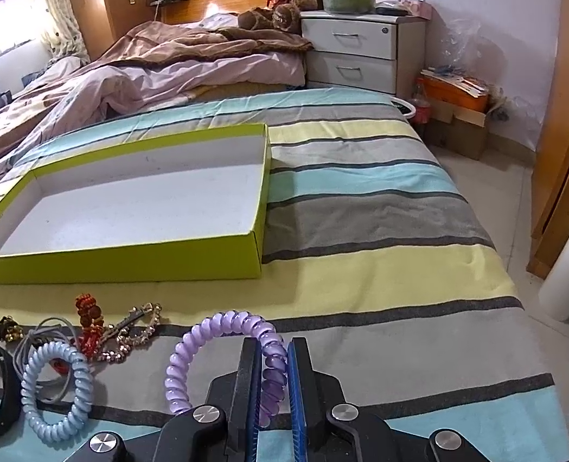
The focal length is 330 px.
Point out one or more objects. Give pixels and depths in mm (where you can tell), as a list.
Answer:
- purple coil hair tie (219, 351)
- pale blue coil tie (57, 397)
- rumpled bed (111, 75): 759 mm

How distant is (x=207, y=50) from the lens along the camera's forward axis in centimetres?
108.4

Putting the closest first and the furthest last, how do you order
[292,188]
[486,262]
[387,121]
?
[486,262] < [292,188] < [387,121]

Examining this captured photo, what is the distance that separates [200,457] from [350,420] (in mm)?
35

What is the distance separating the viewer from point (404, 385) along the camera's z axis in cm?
13.4

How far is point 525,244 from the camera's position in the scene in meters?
0.89

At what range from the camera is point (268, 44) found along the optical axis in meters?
1.13

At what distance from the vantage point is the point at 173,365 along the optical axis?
12.2 cm

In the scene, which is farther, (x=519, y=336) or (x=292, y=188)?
(x=292, y=188)

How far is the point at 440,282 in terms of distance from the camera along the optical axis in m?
0.18

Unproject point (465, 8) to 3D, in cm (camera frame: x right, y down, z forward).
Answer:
(79.3, -99.8, 106.6)

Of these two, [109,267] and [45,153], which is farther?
[45,153]

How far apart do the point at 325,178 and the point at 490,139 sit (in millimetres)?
1465

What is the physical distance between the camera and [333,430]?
66 mm

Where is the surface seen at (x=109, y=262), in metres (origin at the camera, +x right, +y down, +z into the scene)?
(-0.105, 0.017, 0.181)

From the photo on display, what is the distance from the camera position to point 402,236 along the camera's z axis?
20.6 cm

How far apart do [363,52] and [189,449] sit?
4.248 feet

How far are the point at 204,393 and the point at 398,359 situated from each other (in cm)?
9.3
